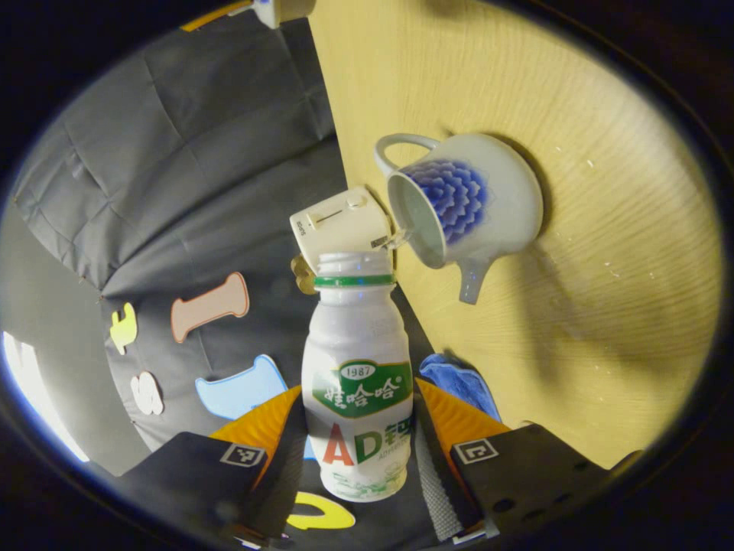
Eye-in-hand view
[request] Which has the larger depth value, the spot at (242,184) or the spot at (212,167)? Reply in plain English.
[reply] The spot at (242,184), by depth.
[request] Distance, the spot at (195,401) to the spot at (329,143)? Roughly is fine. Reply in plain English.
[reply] That's roughly 94 centimetres.
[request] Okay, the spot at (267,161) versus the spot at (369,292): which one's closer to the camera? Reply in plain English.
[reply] Going with the spot at (369,292).
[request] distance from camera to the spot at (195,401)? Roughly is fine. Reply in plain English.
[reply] The camera is 47 centimetres from the spot at (195,401).
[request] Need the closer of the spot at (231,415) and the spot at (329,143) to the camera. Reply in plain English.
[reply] The spot at (231,415), it seems.
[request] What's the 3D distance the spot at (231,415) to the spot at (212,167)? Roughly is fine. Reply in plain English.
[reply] My estimate is 77 centimetres.
